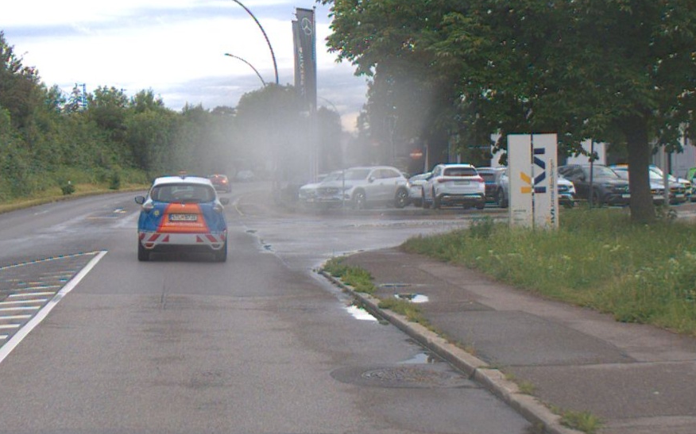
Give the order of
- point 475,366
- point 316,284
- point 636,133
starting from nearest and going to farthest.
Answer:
point 475,366 → point 316,284 → point 636,133

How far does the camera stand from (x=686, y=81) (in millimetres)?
26555

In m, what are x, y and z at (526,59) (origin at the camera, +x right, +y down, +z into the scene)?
(4.30, -3.64, 31.72)

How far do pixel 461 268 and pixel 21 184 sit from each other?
5608 centimetres

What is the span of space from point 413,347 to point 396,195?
40.7m

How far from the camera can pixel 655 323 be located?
12.7m

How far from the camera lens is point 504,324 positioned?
12.8 metres

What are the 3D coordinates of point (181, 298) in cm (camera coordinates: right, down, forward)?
(-214, 101, 1643)

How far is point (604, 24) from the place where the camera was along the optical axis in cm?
2655

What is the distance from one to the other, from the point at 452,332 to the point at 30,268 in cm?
1104

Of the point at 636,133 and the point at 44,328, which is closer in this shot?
the point at 44,328

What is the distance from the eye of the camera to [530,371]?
9944 millimetres

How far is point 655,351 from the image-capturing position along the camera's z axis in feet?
35.4

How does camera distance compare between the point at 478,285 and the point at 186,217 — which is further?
the point at 186,217

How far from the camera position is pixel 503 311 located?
14103mm

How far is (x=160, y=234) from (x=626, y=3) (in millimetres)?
9590

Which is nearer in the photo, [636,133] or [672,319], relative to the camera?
[672,319]

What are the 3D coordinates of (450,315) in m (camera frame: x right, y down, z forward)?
(1.05, 0.98, 13.64)

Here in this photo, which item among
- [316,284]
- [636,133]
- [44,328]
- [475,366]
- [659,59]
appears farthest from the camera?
[636,133]

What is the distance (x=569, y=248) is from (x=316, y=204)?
30.9 meters

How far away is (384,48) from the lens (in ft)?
87.5

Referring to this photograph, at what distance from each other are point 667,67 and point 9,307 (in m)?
16.1

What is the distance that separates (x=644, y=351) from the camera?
10825mm
